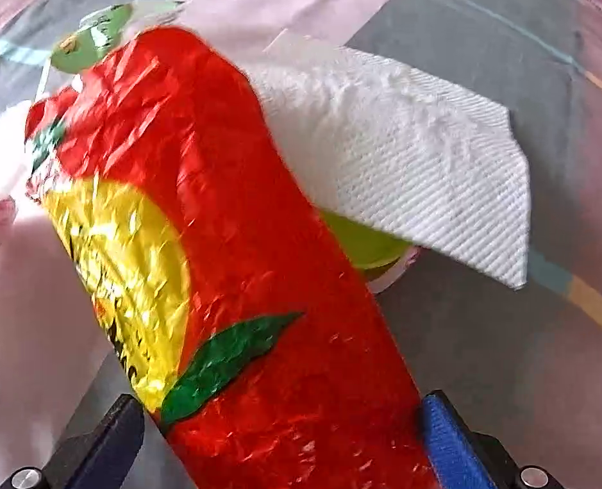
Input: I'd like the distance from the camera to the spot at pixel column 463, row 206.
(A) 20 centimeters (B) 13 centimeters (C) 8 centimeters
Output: B
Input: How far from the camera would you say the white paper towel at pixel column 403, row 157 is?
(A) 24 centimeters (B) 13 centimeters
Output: B
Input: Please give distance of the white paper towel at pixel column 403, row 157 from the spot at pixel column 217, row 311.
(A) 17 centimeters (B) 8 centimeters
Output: B
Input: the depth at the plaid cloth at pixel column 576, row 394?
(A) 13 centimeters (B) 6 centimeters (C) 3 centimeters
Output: A
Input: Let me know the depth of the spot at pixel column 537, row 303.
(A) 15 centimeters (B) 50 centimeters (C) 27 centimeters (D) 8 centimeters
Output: A
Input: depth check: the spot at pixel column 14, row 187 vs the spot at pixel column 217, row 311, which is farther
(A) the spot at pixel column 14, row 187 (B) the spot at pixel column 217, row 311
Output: A
